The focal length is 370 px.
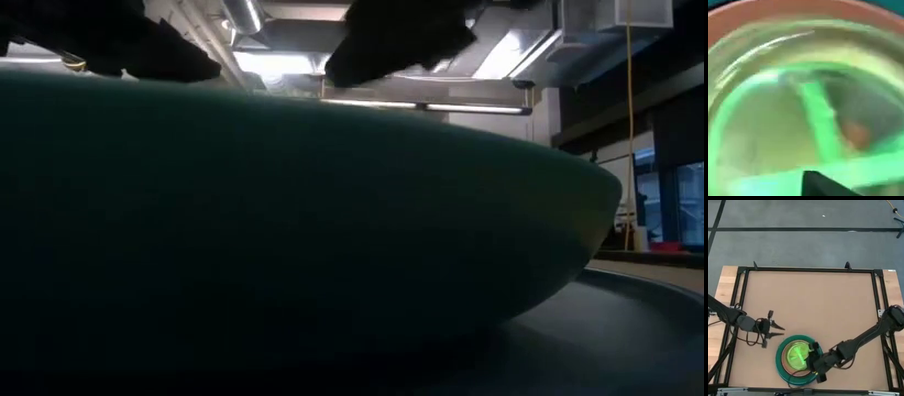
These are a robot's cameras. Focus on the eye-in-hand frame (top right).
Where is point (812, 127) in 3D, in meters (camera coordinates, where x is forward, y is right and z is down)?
(0.158, 0.002, 0.012)

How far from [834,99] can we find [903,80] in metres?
0.031

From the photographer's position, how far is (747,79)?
0.507 ft

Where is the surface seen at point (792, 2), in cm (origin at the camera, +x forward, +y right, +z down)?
(16.5, -0.7, -4.0)

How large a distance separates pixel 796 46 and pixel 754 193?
2.53 inches

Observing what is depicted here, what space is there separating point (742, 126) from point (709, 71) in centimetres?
2.6

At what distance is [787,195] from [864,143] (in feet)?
0.131

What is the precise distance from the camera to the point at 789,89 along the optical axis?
0.524 ft

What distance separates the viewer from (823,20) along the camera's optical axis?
0.551 feet

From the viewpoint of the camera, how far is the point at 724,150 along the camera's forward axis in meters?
0.142

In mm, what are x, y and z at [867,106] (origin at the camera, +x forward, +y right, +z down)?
(168, 24, 4)

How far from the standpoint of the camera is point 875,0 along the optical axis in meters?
0.185

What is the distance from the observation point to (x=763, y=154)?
14.7 cm

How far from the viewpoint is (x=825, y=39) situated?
168 mm

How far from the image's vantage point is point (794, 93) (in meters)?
0.160

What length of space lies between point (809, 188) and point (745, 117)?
2.30 inches

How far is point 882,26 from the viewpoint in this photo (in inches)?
6.80
